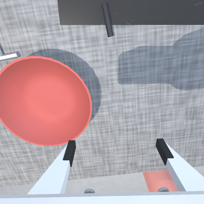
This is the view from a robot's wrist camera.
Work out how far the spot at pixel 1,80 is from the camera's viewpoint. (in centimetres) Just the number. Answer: 23.5
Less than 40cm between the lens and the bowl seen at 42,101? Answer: Yep
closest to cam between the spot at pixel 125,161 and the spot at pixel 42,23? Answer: spot at pixel 42,23
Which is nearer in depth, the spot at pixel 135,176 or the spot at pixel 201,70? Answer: spot at pixel 201,70
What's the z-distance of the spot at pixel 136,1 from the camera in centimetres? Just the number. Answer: 22.6
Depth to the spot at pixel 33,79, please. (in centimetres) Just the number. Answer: 26.6
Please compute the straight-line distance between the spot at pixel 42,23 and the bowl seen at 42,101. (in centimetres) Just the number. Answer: 13.3
